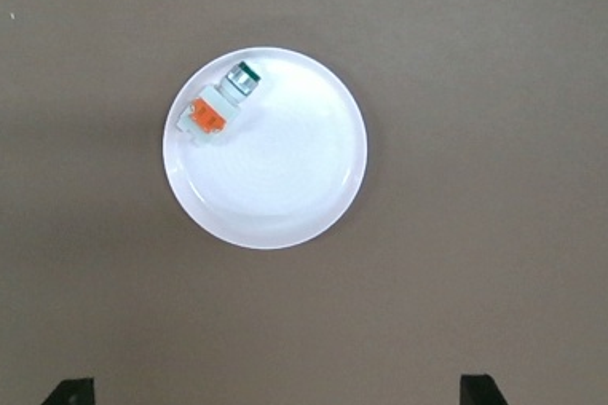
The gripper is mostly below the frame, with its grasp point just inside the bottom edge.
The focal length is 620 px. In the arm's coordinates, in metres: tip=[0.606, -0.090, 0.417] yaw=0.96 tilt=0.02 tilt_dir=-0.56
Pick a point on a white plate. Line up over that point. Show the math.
White plate: pixel (278, 176)
Spot straight below the gripper: (303, 167)
Gap right in the image ~ -0.023 m
Gap up in the image ~ -0.009 m
Image right, in the arm's axes = (cos(yaw), sin(yaw)) = (cos(0.96), sin(0.96)) = (0.574, 0.819)
Image up, in the arm's axes = (-sin(yaw), cos(yaw)) = (-0.819, 0.574)
Move = gap right * image right + gap up * image up = -0.023 * (0.574, 0.819) + (-0.009) * (-0.819, 0.574) = (-0.006, -0.024) m
Target = tip + move = (0.606, -0.090) + (-0.006, -0.024) = (0.600, -0.114) m
Length of the move = sqrt((-0.006)**2 + (-0.024)**2) = 0.025 m
Lined up already (within 0.02 m)? 0.025 >= 0.02, so no
